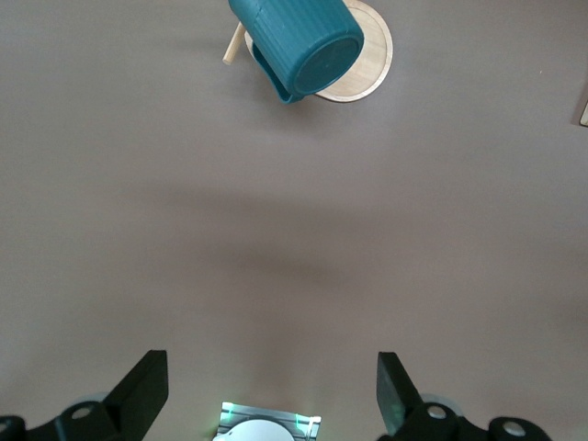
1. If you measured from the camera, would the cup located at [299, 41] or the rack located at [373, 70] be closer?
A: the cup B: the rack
A
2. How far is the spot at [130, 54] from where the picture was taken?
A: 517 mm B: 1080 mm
A
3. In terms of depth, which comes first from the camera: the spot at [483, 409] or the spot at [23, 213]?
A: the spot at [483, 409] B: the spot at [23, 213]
B
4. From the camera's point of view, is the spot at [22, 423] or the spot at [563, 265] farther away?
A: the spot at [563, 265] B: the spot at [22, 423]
A
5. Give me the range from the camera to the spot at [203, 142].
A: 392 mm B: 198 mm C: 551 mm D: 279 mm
C
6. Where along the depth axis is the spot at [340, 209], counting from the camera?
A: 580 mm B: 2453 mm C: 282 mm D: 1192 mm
A
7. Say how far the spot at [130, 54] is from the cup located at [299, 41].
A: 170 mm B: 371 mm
B
